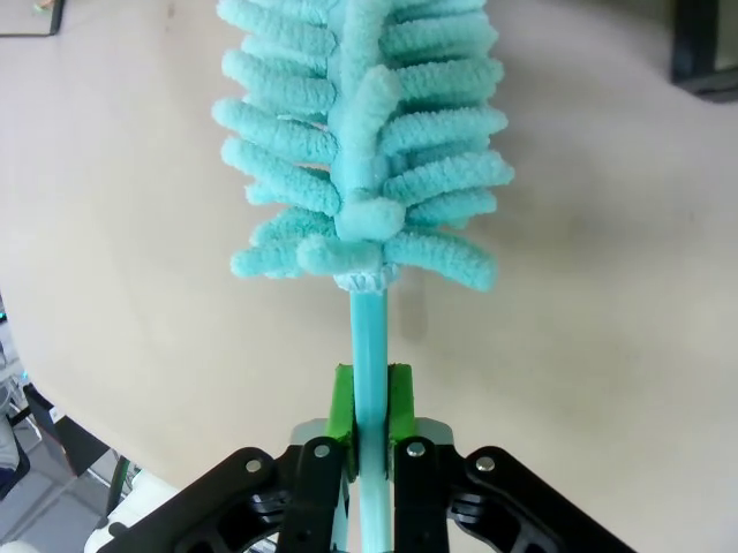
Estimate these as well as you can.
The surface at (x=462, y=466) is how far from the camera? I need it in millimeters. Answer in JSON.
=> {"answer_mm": 96}
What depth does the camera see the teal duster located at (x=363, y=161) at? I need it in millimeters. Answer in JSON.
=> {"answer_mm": 89}
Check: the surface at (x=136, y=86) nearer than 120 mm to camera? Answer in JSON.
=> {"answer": false}
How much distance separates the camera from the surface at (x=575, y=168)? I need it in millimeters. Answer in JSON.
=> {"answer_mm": 162}
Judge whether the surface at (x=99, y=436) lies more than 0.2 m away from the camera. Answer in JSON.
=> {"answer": true}
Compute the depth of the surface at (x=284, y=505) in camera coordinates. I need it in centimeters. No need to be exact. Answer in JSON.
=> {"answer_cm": 9}
